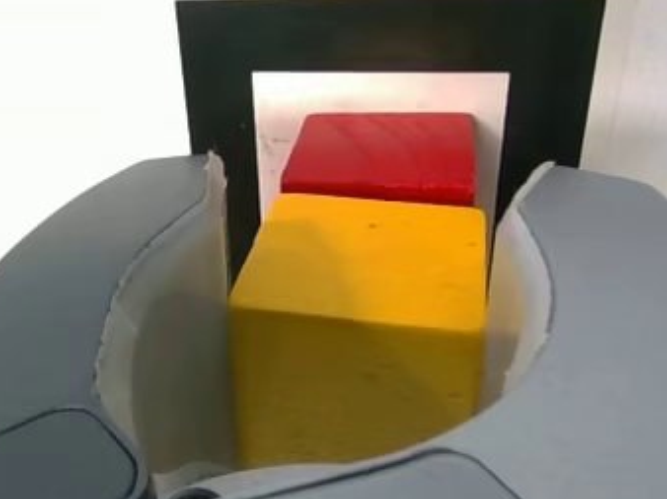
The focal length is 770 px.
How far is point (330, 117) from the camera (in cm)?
19.1
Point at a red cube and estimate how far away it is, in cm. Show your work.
Position in the image: (417, 158)
Edge pixels: (289, 159), (474, 159)
Apparent size = 474 - 289 = 185 px
Physical size ≈ 3.9 cm
Distance = focal length × physical size / apparent size = 770 × 3.9 / 185 = 16.2 cm
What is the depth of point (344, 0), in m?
0.179
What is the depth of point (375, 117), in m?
0.188
